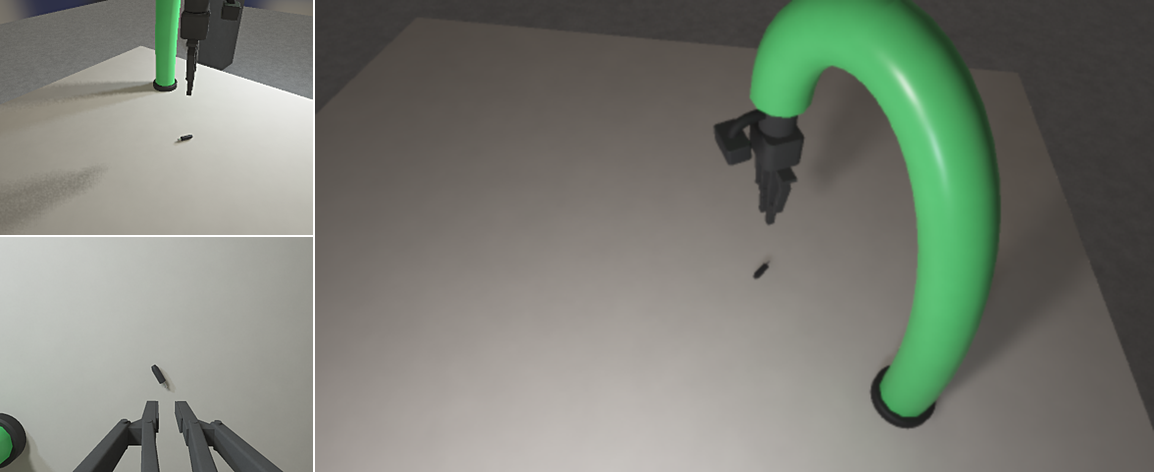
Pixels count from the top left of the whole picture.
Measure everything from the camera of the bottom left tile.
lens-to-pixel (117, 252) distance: 30.0 cm
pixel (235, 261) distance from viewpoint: 30.4 cm
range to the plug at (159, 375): 30.5 cm
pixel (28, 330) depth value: 30.8 cm
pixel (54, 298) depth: 30.4 cm
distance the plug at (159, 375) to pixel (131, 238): 22.5 cm
